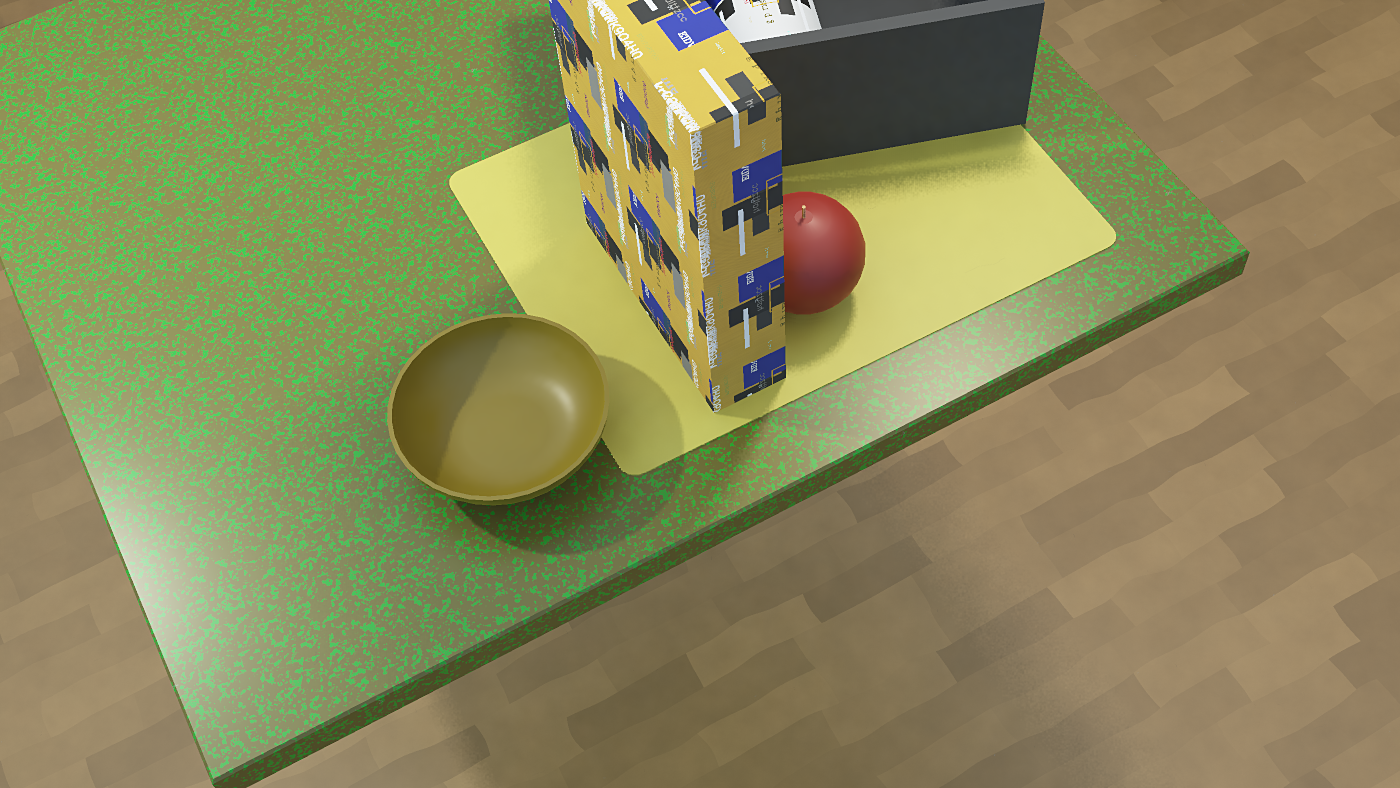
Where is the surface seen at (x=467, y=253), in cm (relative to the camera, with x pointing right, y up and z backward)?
(-16.6, 10.0, -120.6)

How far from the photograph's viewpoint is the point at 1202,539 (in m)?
1.849

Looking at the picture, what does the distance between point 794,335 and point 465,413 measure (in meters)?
0.228

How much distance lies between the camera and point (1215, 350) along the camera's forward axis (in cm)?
198.4

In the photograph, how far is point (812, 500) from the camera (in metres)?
1.901

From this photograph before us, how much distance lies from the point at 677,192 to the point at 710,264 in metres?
0.050

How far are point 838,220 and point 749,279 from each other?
0.119 metres

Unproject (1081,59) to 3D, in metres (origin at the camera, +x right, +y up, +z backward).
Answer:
(0.509, 0.446, -2.252)

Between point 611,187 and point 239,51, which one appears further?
point 239,51

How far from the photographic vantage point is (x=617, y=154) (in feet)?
3.439

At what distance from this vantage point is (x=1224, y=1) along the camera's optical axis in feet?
7.535

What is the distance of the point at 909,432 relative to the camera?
1115mm

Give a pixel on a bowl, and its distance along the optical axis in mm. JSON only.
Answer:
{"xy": [498, 408], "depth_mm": 1125}

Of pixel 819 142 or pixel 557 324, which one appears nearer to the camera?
pixel 557 324

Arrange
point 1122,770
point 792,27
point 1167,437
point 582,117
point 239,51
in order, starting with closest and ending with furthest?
point 582,117
point 792,27
point 239,51
point 1122,770
point 1167,437

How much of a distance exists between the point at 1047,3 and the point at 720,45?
1.502 metres

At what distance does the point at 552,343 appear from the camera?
112.7cm

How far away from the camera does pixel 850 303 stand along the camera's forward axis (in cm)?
116.3
